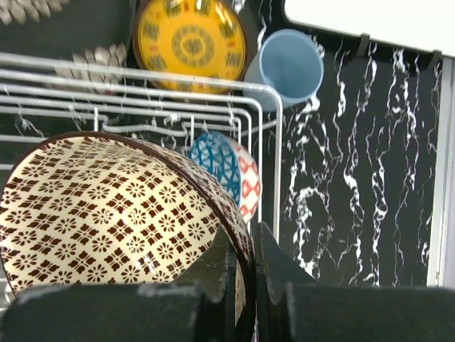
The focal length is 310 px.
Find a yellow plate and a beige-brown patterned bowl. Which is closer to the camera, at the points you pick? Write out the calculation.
Yellow plate: pixel (188, 33), depth ≈ 40.8 cm
Beige-brown patterned bowl: pixel (101, 208), depth ≈ 15.9 cm
Compare the depths: 15.9 < 40.8
Answer: beige-brown patterned bowl
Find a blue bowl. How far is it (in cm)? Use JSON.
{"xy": [211, 152], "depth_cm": 34.1}
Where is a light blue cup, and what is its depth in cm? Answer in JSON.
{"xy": [288, 64], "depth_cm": 40.2}
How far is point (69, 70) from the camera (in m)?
0.356
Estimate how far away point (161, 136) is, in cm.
40.2
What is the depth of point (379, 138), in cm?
51.3
